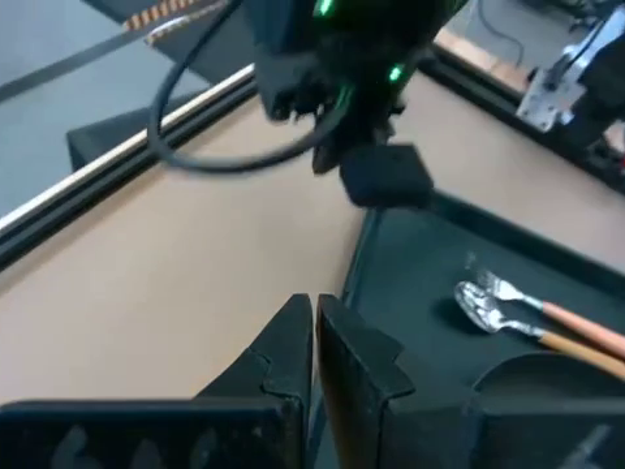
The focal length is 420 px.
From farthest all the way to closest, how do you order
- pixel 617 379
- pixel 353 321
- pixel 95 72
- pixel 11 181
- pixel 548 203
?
pixel 95 72
pixel 11 181
pixel 548 203
pixel 617 379
pixel 353 321

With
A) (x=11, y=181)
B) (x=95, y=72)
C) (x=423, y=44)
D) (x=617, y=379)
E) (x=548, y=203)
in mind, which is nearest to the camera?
(x=423, y=44)

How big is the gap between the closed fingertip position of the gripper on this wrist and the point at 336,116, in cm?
20.6

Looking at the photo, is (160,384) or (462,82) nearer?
(160,384)

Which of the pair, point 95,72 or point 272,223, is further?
point 95,72

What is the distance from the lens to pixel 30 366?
28.1 cm

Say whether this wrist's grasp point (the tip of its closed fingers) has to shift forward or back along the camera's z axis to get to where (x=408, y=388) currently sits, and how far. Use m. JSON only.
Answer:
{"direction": "back", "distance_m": 0.049}

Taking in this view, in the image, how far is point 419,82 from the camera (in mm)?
642

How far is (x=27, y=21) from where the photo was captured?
68.03 inches

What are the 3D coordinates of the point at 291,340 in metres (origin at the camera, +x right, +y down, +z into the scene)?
(-0.004, 0.019, 0.076)

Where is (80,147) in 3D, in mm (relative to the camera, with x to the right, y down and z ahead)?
(-473, -176, 817)

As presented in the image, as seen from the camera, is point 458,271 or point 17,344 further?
point 458,271

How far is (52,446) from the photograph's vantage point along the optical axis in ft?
0.109

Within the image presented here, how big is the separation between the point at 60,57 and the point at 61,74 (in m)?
0.117

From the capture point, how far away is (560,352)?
0.392 m

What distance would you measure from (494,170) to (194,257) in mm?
407

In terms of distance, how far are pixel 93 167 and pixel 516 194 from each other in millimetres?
491

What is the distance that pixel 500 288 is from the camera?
0.435 m

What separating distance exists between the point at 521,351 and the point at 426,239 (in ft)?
0.446

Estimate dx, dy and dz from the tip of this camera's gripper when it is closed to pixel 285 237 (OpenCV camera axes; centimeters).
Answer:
(-2.7, -1.7, 30.3)

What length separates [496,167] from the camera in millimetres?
574

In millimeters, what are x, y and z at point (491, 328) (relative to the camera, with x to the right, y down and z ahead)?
(164, 87, 402)

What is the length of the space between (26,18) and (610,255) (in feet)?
7.323

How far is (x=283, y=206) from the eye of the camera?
0.433 m

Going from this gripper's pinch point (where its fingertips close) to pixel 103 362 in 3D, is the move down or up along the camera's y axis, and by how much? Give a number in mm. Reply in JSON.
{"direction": "down", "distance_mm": 75}

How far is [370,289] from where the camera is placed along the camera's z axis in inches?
15.64

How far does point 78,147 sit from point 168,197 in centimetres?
55.5
